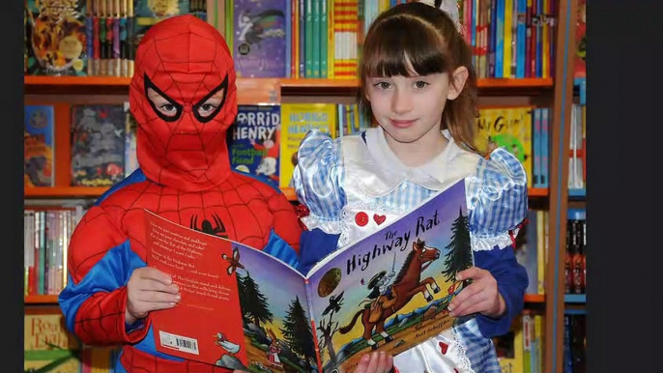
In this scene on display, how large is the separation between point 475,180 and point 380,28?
333 mm

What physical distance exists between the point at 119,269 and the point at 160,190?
6.9 inches

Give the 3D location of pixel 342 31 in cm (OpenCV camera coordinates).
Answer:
(4, -49, 240)

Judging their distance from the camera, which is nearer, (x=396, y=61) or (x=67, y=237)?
(x=396, y=61)

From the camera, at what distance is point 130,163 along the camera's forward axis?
7.84 feet

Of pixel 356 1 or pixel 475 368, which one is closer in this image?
pixel 475 368

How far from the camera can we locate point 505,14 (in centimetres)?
242

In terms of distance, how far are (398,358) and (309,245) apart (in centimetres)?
26

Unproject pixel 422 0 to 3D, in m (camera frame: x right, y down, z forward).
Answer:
(0.22, -0.44, 1.80)

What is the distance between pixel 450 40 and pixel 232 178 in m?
0.52

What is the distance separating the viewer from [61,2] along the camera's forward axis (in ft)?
7.70

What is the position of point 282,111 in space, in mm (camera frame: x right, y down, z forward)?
(-156, -240, 2441)

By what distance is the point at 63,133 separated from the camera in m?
2.40

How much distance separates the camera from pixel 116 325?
137 centimetres

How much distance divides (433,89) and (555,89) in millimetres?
1111

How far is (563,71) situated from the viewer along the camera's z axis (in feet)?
7.71

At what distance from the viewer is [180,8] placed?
236 centimetres

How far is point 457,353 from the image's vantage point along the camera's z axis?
1395 mm

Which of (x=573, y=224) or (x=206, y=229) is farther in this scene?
(x=573, y=224)

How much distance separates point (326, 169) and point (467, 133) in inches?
12.0

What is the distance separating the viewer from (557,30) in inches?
94.0
